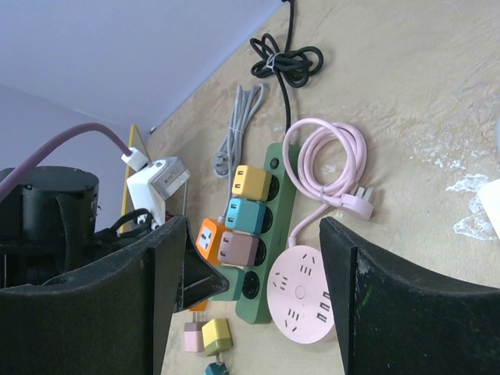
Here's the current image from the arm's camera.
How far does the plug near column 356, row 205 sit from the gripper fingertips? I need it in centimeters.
19.8 centimeters.
